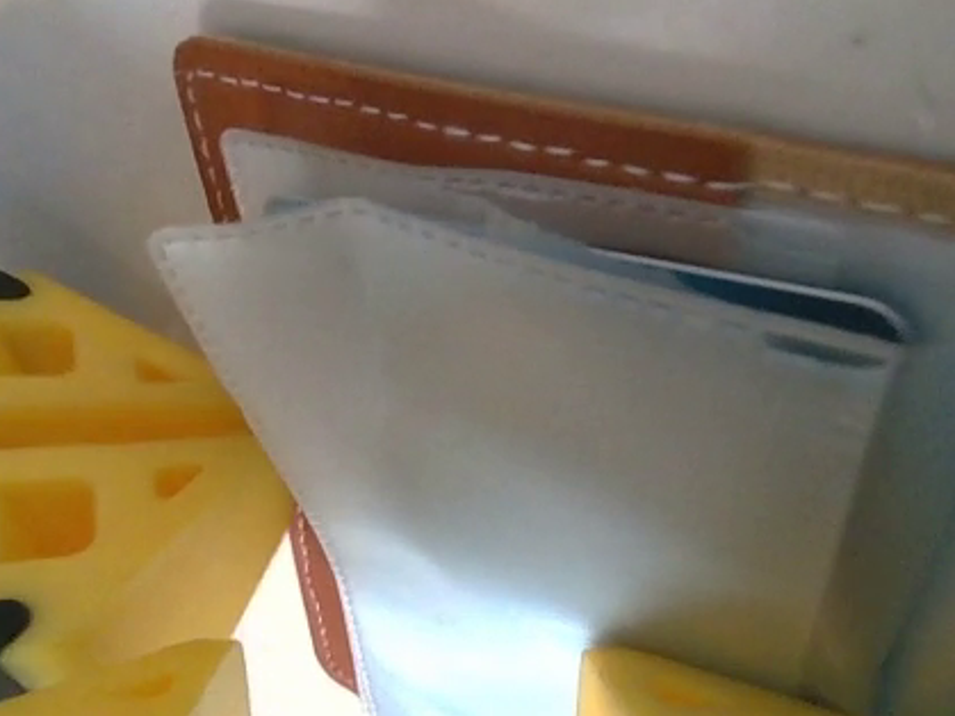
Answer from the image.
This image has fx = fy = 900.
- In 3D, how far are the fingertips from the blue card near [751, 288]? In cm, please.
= 5.5
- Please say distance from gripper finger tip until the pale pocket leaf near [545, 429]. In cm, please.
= 3.3
